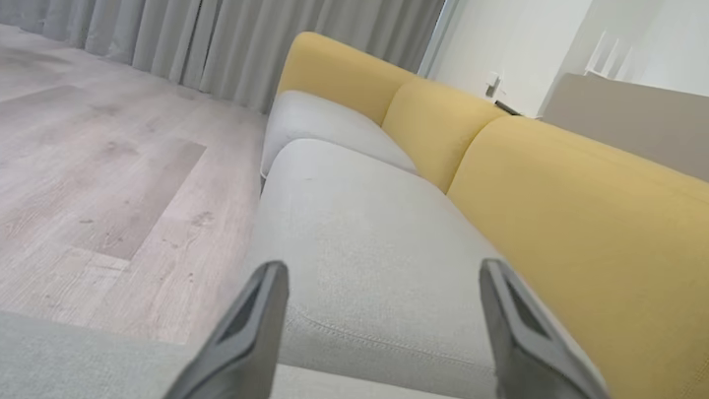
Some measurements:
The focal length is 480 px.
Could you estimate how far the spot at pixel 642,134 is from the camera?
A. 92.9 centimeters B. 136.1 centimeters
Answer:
B.
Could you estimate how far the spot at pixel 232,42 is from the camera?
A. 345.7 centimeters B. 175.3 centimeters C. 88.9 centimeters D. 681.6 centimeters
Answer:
A.
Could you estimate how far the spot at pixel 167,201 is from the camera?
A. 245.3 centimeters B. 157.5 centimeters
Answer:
B.
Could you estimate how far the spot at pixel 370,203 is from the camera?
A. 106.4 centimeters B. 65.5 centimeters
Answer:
A.
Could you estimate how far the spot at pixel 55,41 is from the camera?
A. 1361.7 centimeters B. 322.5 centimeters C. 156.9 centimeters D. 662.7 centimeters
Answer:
B.
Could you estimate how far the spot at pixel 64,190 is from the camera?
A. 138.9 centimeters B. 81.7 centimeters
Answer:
A.
